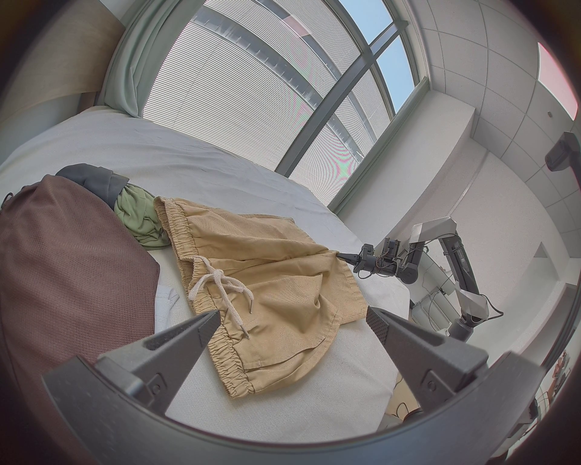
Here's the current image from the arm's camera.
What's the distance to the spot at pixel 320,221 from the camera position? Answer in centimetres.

90.5 centimetres.

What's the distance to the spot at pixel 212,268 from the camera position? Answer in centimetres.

20.1 centimetres.

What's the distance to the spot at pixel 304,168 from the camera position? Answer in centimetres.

159.0 centimetres.

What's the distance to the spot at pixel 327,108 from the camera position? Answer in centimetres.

119.9 centimetres.

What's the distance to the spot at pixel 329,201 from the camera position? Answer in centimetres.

218.8 centimetres.

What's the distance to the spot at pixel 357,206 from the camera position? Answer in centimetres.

206.0 centimetres.

